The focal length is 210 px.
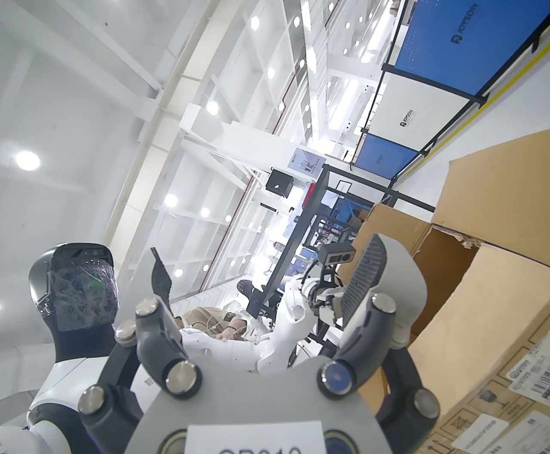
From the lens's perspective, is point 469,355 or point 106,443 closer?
point 106,443

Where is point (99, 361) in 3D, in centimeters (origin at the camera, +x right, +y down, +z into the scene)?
(-35.2, 28.1, 41.0)

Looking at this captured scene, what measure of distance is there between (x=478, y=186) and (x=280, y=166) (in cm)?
387.5

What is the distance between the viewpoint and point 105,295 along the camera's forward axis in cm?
48.7

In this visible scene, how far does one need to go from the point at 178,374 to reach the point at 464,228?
0.37m

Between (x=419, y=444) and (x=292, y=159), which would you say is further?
(x=292, y=159)

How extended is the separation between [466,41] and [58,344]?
3141mm

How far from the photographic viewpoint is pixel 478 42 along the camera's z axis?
1.55 meters

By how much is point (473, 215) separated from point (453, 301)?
0.12 m

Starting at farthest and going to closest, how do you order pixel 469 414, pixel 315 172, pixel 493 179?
pixel 315 172
pixel 493 179
pixel 469 414

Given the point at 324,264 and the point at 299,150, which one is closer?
the point at 324,264

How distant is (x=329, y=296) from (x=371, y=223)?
0.20m

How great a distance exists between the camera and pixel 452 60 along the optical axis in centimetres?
181.7

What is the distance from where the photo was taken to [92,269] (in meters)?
0.48

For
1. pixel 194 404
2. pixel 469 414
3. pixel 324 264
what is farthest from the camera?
pixel 324 264

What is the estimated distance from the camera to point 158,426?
52 millimetres

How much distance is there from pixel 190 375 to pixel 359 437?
0.160 ft

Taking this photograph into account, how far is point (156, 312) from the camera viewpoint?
84mm

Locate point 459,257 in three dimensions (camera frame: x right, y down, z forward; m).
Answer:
(0.372, 0.064, 0.388)

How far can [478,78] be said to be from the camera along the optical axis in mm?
1816

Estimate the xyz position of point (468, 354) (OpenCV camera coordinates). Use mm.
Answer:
(195, 127, 188)

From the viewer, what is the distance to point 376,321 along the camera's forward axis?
0.07m

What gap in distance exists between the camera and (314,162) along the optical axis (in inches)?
148.71
